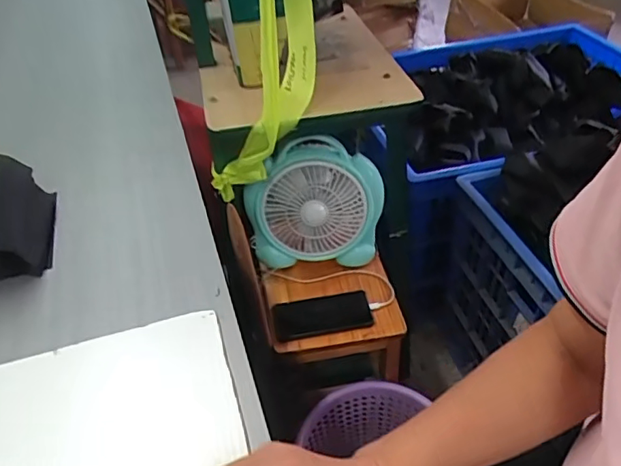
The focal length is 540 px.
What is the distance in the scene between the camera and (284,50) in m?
0.871

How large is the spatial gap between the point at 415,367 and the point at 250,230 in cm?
54.8

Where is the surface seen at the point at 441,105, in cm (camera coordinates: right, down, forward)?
(32.3, -31.5, 132.5)

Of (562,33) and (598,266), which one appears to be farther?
(562,33)

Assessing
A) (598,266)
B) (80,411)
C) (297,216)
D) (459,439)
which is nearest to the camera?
(598,266)

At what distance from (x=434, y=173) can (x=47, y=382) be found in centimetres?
81.7

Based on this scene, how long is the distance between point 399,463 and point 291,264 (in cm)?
63.9

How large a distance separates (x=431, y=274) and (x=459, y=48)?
0.681m

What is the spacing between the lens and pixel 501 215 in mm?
999

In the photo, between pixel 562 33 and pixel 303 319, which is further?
pixel 562 33

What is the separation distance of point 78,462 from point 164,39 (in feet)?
8.303

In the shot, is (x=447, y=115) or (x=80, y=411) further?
(x=447, y=115)

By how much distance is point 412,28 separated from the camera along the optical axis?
176.4 centimetres

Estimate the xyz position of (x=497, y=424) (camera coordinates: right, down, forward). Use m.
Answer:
(0.137, 0.140, 0.395)

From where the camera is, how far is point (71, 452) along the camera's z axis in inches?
16.30

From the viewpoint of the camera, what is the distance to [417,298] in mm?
1377

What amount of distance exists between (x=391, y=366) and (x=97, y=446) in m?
0.651

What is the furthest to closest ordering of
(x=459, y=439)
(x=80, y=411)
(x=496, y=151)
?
(x=496, y=151) > (x=80, y=411) > (x=459, y=439)

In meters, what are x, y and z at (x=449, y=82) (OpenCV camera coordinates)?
(0.374, -0.405, 1.444)

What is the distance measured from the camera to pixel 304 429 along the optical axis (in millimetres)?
932

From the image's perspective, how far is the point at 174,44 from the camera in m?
2.601

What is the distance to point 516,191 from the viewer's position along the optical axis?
101.7 cm

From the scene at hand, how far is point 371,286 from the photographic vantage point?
0.980m
